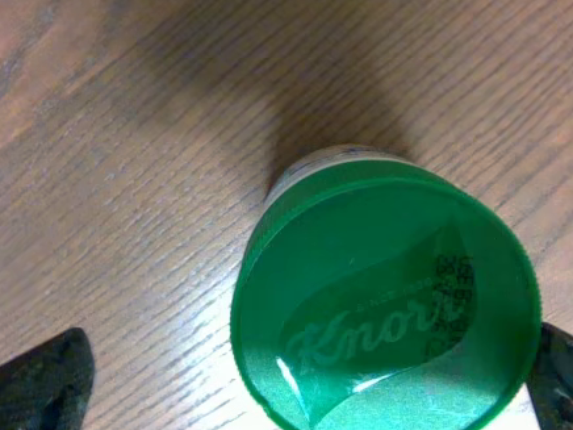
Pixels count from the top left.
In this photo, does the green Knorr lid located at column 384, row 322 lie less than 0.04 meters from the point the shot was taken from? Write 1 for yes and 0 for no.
0
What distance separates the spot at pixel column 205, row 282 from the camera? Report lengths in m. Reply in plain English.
The estimated depth of the spot at pixel column 205, row 282 from the camera is 0.177 meters.
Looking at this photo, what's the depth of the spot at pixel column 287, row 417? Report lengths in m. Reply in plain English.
The range from the camera to the spot at pixel column 287, row 417 is 0.089 meters.
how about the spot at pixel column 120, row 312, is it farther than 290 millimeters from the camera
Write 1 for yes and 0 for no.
0
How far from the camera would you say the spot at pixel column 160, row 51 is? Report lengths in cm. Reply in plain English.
The range from the camera to the spot at pixel column 160, row 51 is 15.7 centimeters.
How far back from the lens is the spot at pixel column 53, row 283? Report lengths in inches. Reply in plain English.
The camera is separated from the spot at pixel column 53, row 283 by 7.1 inches.
